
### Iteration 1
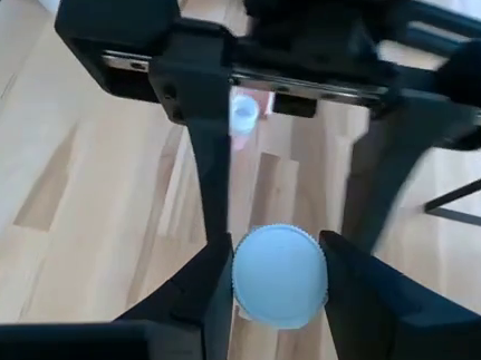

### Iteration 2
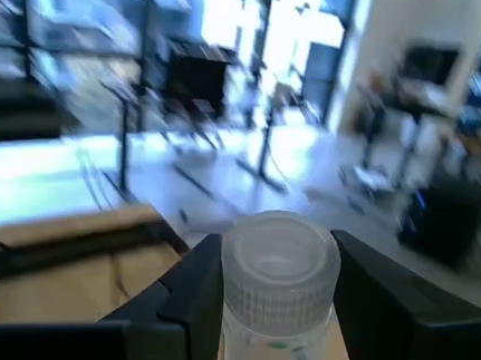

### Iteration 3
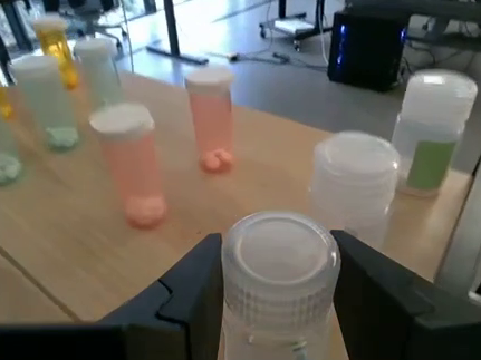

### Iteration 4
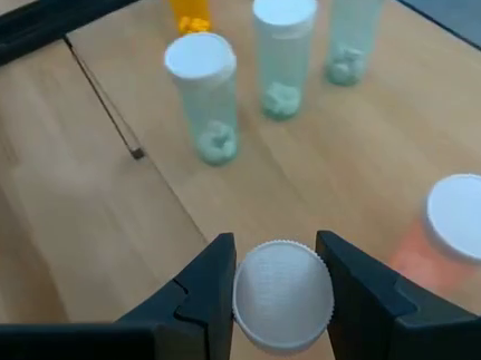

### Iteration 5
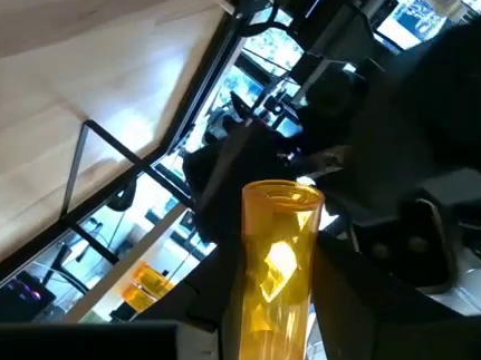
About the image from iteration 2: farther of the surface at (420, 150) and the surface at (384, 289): The surface at (420, 150).
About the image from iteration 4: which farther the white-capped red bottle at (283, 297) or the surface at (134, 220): The surface at (134, 220).
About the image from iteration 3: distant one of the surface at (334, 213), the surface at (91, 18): The surface at (91, 18).
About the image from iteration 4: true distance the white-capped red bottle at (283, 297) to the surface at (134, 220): 27.8 cm.
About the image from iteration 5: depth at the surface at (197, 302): 6.5 cm.
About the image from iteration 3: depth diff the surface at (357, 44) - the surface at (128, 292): 234.0 cm.
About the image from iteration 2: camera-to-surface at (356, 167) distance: 392.1 cm.
